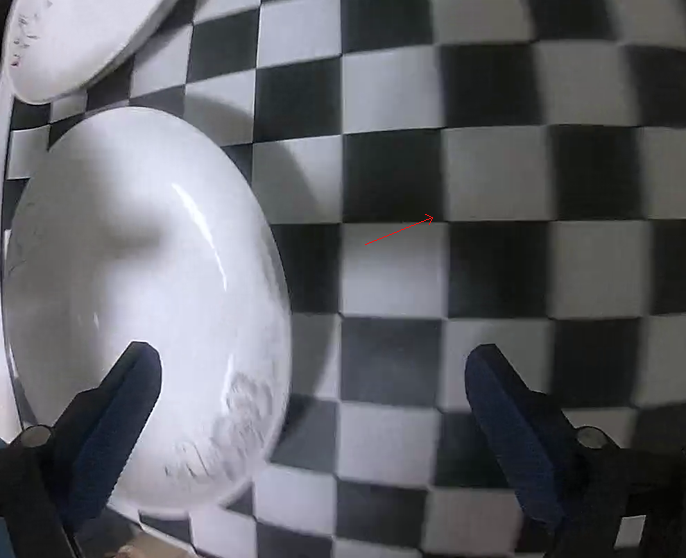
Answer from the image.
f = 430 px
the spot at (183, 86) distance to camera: 204 millimetres
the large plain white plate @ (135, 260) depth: 216 millimetres
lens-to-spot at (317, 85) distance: 183 millimetres
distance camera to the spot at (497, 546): 170 millimetres
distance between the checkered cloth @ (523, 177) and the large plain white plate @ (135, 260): 199 millimetres
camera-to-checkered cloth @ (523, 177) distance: 160 millimetres
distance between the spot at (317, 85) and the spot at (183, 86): 80 millimetres
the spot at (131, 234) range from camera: 215 millimetres
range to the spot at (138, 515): 234 millimetres
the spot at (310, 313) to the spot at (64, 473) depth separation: 127 millimetres
